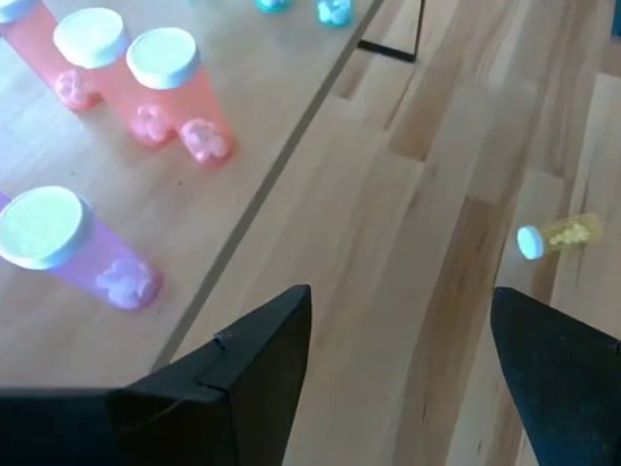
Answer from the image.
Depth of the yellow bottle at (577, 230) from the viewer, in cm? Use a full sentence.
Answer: The yellow bottle at (577, 230) has a depth from the camera of 35.6 centimetres.
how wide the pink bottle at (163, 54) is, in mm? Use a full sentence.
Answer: Width-wise, the pink bottle at (163, 54) comes in at 23 millimetres.
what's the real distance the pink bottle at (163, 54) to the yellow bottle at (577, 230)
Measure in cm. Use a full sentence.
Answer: Taking depth into account, the pink bottle at (163, 54) and the yellow bottle at (577, 230) are 32.5 centimetres apart.
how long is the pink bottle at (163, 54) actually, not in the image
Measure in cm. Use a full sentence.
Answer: Taking its longest dimension, the pink bottle at (163, 54) measures about 6.2 centimetres.
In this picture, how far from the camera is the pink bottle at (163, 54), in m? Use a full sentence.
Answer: The range from the camera to the pink bottle at (163, 54) is 0.160 metres.
